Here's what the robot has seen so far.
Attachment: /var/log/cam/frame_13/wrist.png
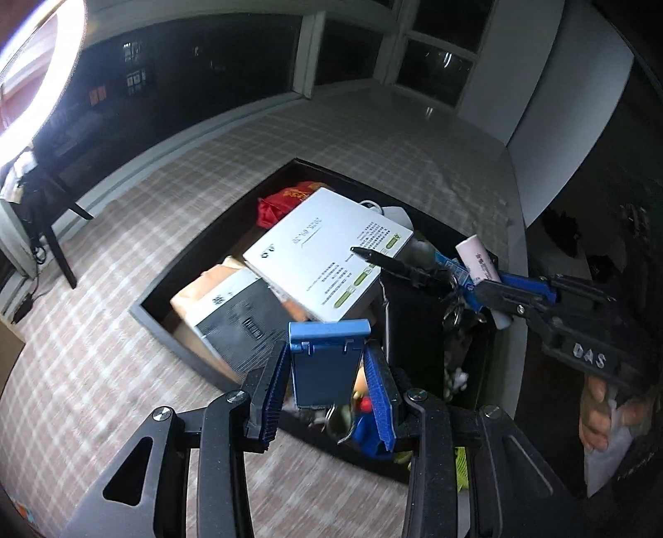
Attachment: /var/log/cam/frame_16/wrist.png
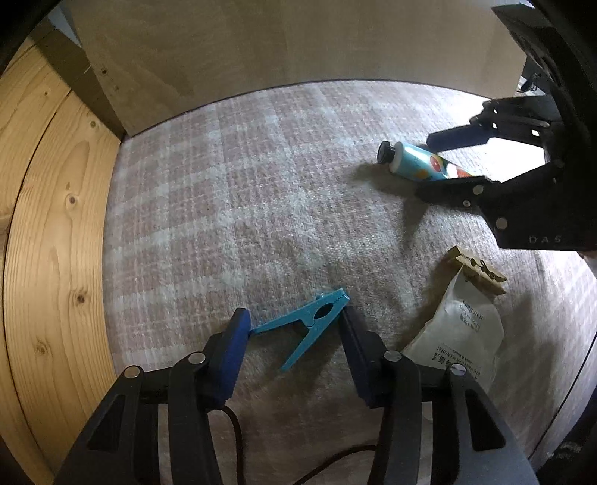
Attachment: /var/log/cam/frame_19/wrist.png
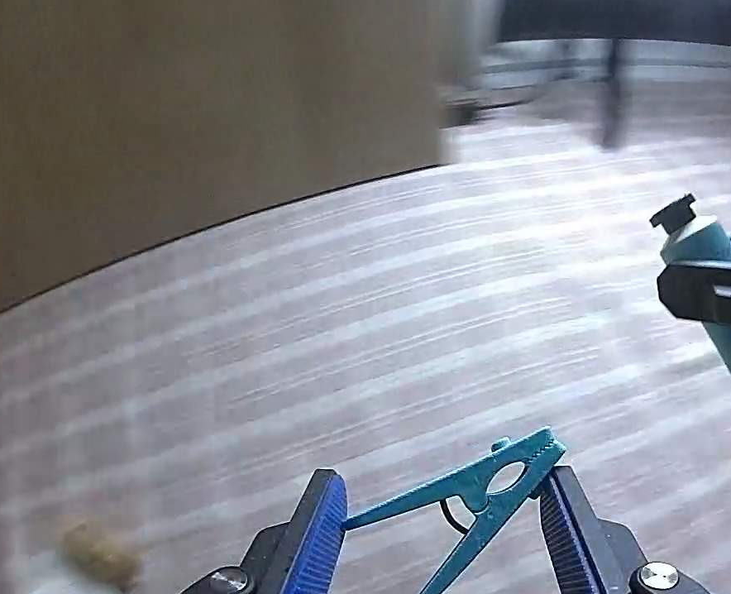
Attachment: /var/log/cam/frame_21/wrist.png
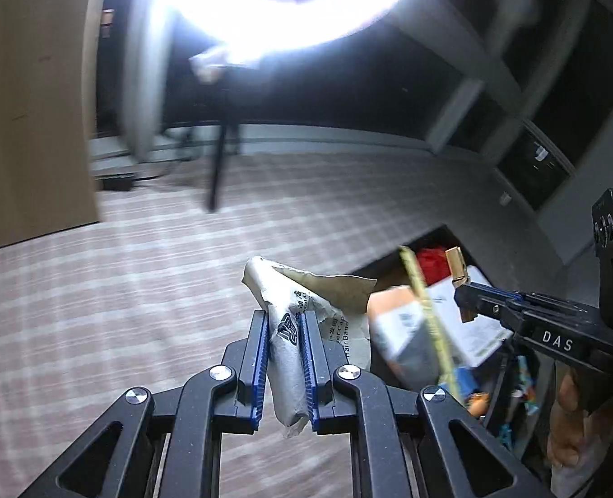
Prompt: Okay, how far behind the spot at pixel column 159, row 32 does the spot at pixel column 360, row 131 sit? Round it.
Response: 16 inches

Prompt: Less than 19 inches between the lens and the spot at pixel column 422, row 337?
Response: yep

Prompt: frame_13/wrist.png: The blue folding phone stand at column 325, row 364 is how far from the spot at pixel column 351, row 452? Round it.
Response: 4 inches

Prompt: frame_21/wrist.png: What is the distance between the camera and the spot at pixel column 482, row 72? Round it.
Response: 23 inches

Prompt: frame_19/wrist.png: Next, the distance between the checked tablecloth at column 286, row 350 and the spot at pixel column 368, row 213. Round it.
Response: 5 inches

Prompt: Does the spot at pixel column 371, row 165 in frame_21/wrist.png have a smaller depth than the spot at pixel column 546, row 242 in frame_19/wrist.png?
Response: nope

